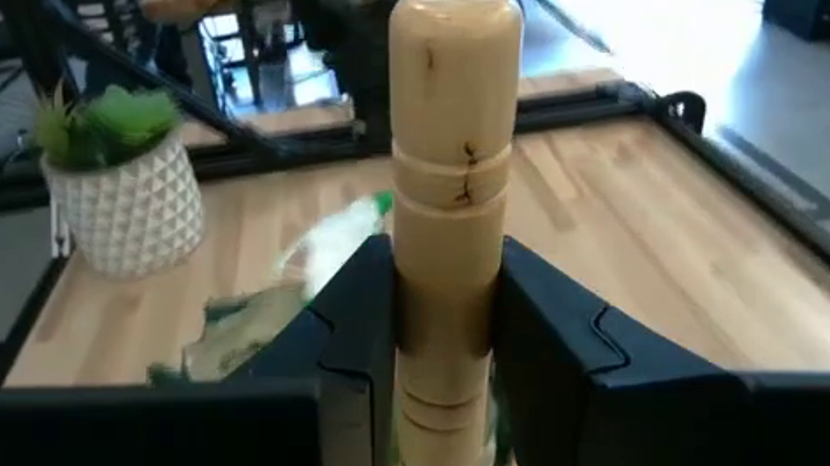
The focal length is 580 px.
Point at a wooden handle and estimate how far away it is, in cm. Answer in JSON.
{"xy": [456, 21], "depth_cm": 7.0}
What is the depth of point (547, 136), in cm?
74.3
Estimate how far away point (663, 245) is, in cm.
55.0
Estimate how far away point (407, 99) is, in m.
0.076
